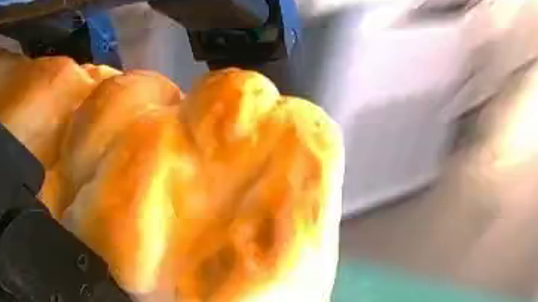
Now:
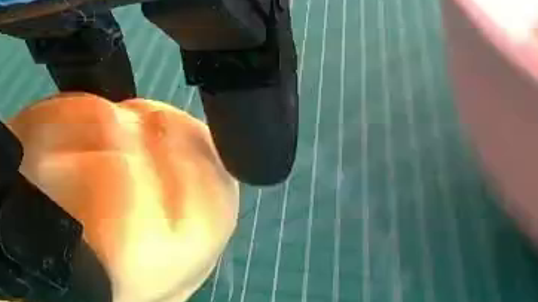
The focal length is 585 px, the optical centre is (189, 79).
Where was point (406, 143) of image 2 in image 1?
out of view
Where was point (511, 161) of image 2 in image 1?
out of view
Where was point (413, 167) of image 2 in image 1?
out of view
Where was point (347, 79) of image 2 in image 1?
out of view
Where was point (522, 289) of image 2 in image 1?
out of view
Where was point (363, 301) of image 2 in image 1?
out of view
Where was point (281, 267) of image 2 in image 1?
out of view
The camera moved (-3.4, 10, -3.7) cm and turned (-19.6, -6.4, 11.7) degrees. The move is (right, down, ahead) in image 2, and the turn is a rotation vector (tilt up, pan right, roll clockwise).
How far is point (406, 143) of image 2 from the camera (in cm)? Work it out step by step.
In image 1: out of view, so can't triangulate
Depth ≈ 23.5 cm
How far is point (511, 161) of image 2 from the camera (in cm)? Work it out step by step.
In image 1: out of view, so can't triangulate
Depth ≈ 13.3 cm
